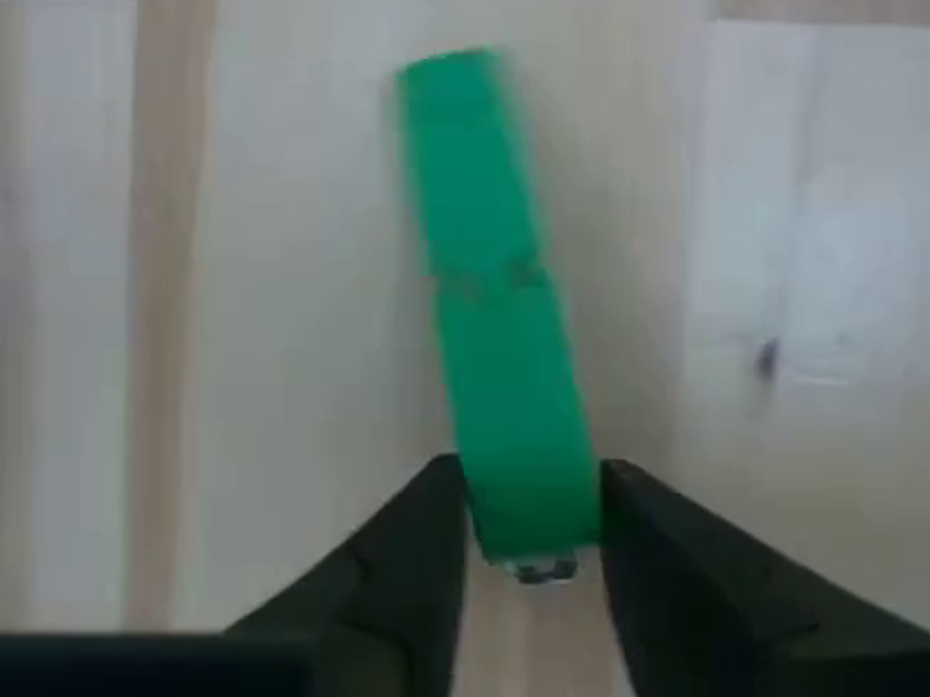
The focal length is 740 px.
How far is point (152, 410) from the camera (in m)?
0.12
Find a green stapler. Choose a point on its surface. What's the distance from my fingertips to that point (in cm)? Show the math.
Where the fingertips would meet: at (538, 491), depth ~ 10.9 cm
Green stapler: at (483, 288), depth ~ 9.7 cm
Ahead = object depth - fingertip depth = 9.7 - 10.9 = -1.2 cm
Right of the fingertips ~ -0.8 cm
Down from the fingertips ~ -2.9 cm
Straight-line distance = sqrt(ahead**2 + right**2 + down**2) = sqrt((-1.2)**2 + (-0.8)**2 + (-2.9)**2) = 3.2 cm
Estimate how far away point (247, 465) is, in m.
0.12
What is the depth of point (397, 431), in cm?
11.7
